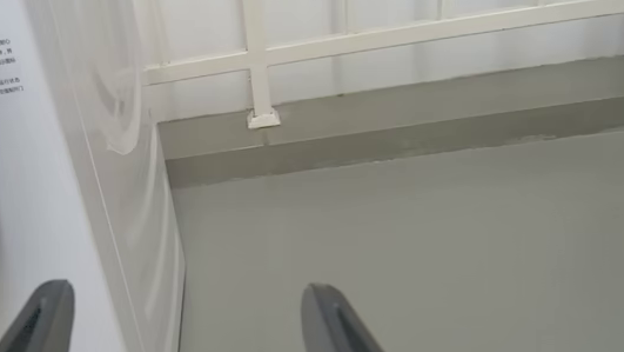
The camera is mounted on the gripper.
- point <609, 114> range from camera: 1289 mm.
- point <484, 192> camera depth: 1119 mm.
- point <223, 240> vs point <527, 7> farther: Point <527, 7>.
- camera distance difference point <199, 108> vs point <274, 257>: 369 mm.
